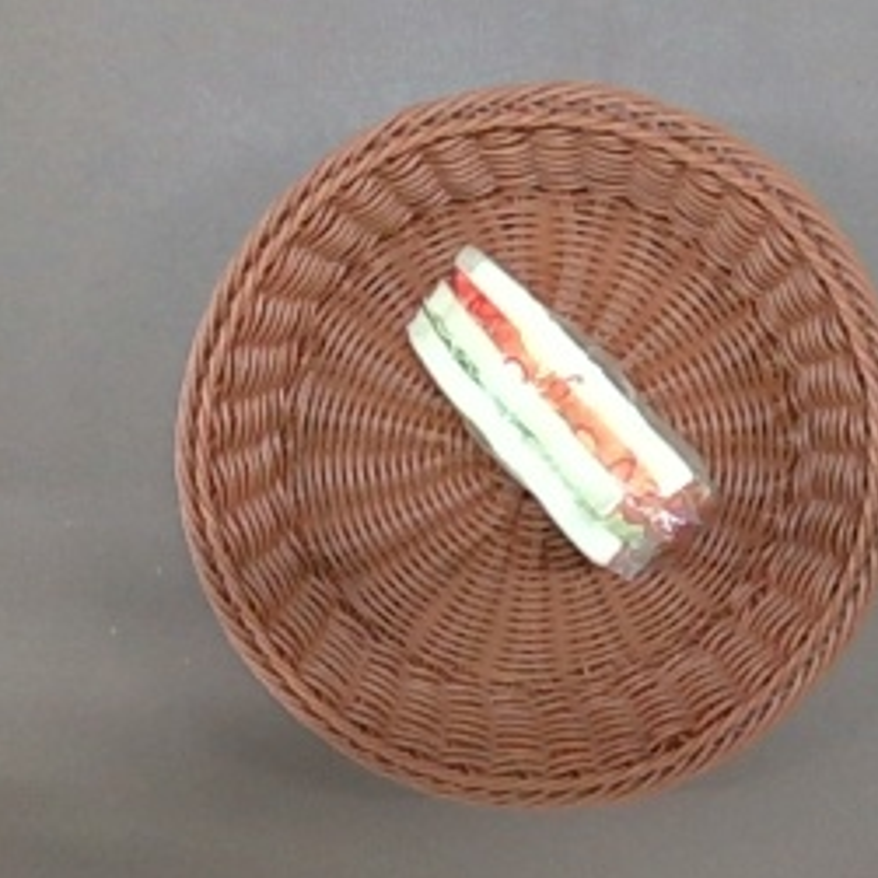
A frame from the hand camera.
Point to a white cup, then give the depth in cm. I can't find the white cup in this picture.
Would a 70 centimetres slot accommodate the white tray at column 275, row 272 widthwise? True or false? I can't spot any white tray.
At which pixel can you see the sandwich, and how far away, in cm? column 557, row 407, 50.0 centimetres
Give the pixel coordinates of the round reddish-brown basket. column 330, row 599
